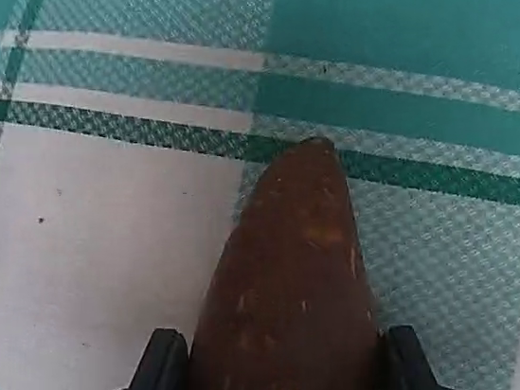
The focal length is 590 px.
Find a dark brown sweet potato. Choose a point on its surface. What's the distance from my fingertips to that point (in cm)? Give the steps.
Where the fingertips would meet: pixel (283, 355), depth ≈ 12.9 cm
Dark brown sweet potato: pixel (282, 353), depth ≈ 10.2 cm
Forward = object depth − fingertip depth = 10.2 − 12.9 = -2.7 cm
Right of the fingertips ≈ 0.0 cm
Down from the fingertips ≈ -0.8 cm
Distance = √(forward² + right² + down²) = √((-2.7)² + 0.0² + (-0.8)²) = 2.8 cm
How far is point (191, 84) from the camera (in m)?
0.151
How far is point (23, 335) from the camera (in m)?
0.150
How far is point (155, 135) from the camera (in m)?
0.151
